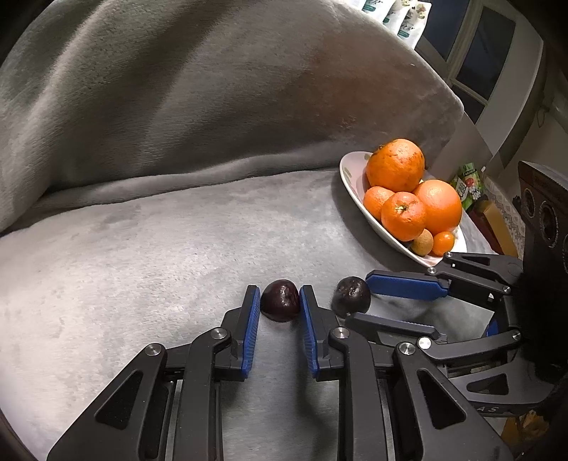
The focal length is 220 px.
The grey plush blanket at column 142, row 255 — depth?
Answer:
It's roughly 11.9 cm from the lens.
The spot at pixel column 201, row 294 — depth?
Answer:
It's roughly 11.7 cm from the lens.
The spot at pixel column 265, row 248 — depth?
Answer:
It's roughly 15.0 cm from the lens.
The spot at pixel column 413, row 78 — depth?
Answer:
It's roughly 18.2 cm from the lens.
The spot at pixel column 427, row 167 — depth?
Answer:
It's roughly 38.3 cm from the lens.
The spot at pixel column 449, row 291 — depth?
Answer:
It's roughly 11.2 cm from the lens.
